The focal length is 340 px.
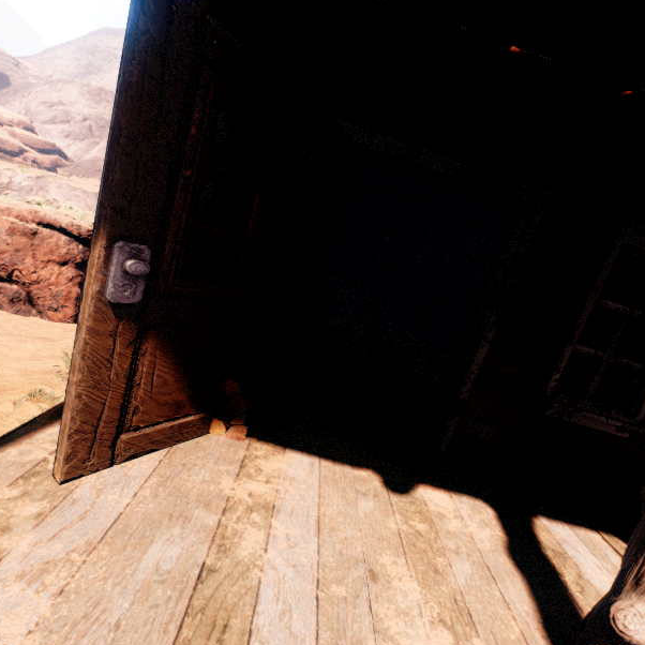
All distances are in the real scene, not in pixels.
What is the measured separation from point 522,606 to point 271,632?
132cm

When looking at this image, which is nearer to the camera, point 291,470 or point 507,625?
point 507,625

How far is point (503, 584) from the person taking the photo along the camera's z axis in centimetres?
184

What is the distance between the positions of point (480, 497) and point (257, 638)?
6.38 ft

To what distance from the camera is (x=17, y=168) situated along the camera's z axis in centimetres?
2512

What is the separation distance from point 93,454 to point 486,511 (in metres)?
2.52

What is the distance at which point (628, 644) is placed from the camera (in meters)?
1.28

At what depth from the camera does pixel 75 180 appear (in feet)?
100

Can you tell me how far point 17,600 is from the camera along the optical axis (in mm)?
1174

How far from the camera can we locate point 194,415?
2.21 m

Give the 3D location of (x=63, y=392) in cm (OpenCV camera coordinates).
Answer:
(-287, 79, 387)

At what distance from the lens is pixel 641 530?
136cm

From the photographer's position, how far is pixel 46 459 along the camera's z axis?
179 centimetres

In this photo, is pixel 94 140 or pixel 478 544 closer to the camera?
pixel 478 544

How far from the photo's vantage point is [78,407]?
62.6 inches

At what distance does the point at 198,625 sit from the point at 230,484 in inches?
28.7

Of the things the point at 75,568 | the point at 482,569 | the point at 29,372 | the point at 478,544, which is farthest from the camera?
the point at 29,372

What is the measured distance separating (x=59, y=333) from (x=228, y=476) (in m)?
4.54

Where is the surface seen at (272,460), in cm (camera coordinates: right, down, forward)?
(-33, 92, 228)

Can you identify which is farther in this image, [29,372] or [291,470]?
[29,372]

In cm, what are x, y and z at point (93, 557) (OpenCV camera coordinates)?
(-91, 93, 138)

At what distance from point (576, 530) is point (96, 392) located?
3360mm

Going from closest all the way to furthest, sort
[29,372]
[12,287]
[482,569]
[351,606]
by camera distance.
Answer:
1. [351,606]
2. [482,569]
3. [29,372]
4. [12,287]
